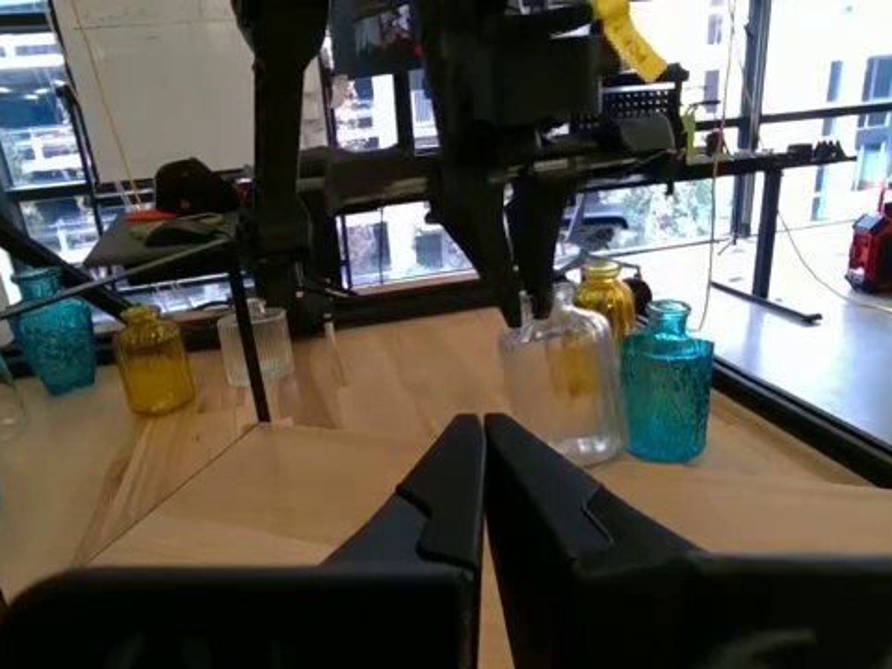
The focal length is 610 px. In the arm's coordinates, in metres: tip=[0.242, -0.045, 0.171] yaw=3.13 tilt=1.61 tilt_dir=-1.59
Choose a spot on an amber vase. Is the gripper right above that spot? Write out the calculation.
Amber vase: pixel (606, 296)
Going straight down, the gripper lands: below the image
Offset right in the image ≈ 0.139 m
Offset up in the image ≈ 0.415 m
Image right, in the arm's axes = (cos(yaw), sin(yaw)) = (cos(3.13), sin(3.13)) = (-1.000, 0.012)
Image up, in the arm's axes = (-sin(yaw), cos(yaw)) = (-0.012, -1.000)
Move = offset right × image right + offset up × image up = 0.139 × (-1.000, 0.012) + 0.415 × (-0.012, -1.000) = (-0.144, -0.413) m
Goal = tip + move = (0.242, -0.045) + (-0.144, -0.413) = (0.098, -0.458) m
Length of the move = √((-0.144)² + (-0.413)²) = 0.437 m
Lined up (within 0.02 m)? 0.437 ≥ 0.02, so no
